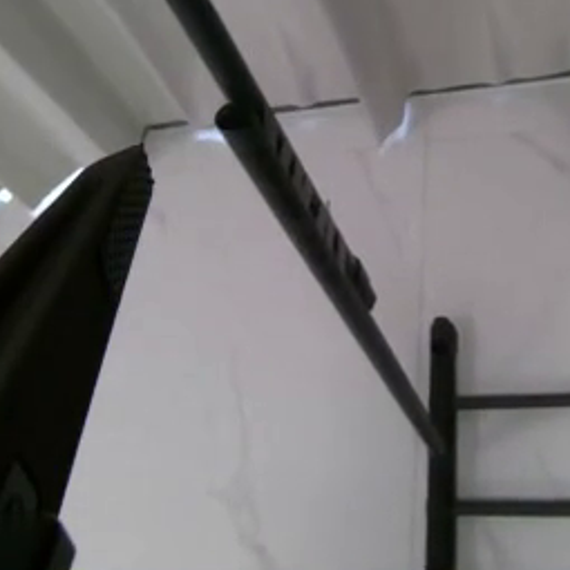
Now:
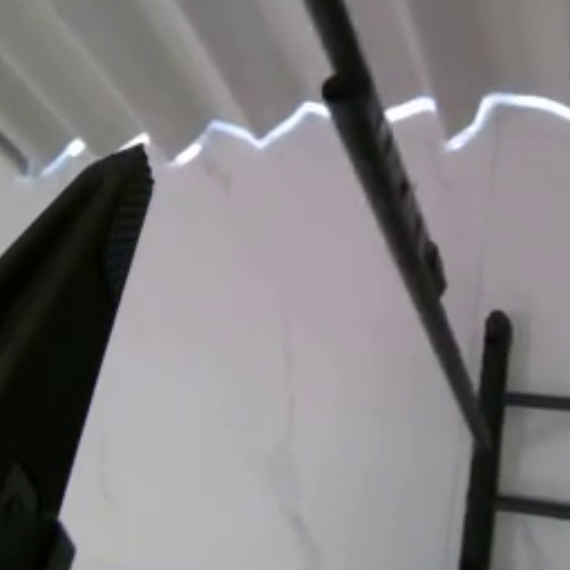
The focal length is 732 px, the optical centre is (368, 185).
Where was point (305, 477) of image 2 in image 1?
[264, 503]
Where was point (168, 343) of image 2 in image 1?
[116, 382]
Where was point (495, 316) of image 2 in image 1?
[439, 323]
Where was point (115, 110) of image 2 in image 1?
[49, 154]
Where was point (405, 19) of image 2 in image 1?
[326, 36]
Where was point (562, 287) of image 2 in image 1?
[502, 286]
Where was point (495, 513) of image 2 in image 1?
[456, 518]
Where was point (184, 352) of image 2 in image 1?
[133, 390]
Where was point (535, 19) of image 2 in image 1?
[454, 26]
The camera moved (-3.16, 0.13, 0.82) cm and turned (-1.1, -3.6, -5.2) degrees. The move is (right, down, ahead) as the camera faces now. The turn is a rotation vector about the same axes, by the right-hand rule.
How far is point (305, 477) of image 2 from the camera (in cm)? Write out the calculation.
Match in image 1: (264, 503)
Lens distortion: small
With the camera's turn undone = (264, 503) rotated by (1.1, 3.6, 5.2) degrees = (284, 476)
Shift in x = 284 - 305 = -21 px
Pixels from centre = 284 - 368 = -84 px
Depth = (focal length * move right - pixels from centre * move ahead) / shift = (732 * (-3.16) - (-84) * 0.82) / (-21) = (-2313.12 - (-68.88)) / (-21) = -2244.24 / (-21) = 106.9 cm
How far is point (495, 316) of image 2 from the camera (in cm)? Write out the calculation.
Match in image 1: (439, 323)
Lens distortion: small
With the camera's turn undone = (439, 323) rotated by (1.1, 3.6, 5.2) degrees = (473, 317)
Shift in x = 473 - 495 = -22 px
Pixels from centre = 473 - 368 = 105 px
Depth = (focal length * move right - pixels from centre * move ahead) / shift = (732 * (-3.16) - 105 * 0.82) / (-22) = (-2313.12 - 86.1) / (-22) = -2399.22 / (-22) = 109.1 cm
